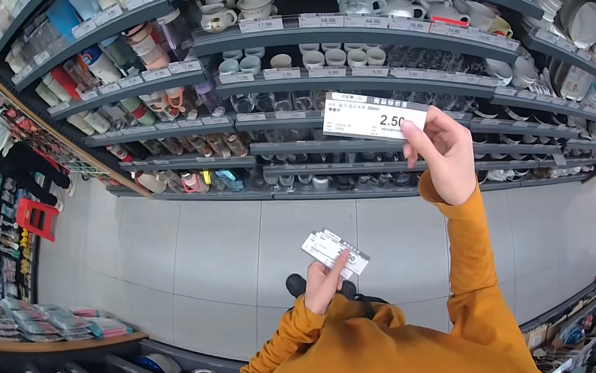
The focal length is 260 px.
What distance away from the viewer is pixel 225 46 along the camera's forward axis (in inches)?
27.08

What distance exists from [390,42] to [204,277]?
1630 mm

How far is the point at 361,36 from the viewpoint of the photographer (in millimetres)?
687

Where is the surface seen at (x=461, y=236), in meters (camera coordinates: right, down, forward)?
(0.216, 0.069, 0.285)

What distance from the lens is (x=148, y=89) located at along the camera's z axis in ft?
2.361

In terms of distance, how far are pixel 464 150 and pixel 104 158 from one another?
63.69 inches

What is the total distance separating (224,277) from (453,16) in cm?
172.0

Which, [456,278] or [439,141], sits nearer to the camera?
[439,141]

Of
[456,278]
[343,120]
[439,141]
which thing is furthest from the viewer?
[456,278]

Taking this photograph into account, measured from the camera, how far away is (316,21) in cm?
48.3

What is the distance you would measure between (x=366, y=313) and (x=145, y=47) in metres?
0.907

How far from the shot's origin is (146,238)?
1.674 metres

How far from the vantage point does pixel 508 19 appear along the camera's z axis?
47.0cm

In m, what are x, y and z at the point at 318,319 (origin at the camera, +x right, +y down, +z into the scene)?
(0.033, 0.227, 0.395)

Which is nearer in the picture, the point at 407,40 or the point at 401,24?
the point at 401,24

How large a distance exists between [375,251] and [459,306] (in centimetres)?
115.3

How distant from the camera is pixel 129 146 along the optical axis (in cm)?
110.4

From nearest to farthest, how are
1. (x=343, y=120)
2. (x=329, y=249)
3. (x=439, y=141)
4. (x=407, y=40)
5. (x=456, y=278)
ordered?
1. (x=343, y=120)
2. (x=439, y=141)
3. (x=456, y=278)
4. (x=329, y=249)
5. (x=407, y=40)

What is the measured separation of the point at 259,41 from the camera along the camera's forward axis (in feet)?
2.208

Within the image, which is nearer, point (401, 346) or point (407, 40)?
point (401, 346)

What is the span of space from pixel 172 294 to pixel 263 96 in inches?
57.71

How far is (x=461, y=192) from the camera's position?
0.738 feet

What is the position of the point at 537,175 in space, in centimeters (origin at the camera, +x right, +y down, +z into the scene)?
(184.7, -4.6, 131.8)
